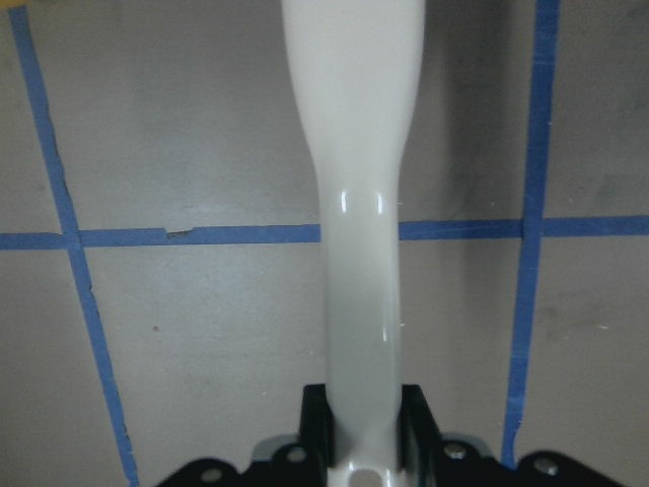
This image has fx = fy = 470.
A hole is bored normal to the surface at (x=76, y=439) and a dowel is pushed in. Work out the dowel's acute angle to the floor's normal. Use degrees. 0°
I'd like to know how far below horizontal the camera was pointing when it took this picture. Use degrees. 69°
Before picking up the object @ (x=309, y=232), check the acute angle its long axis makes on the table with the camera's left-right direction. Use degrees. 3°
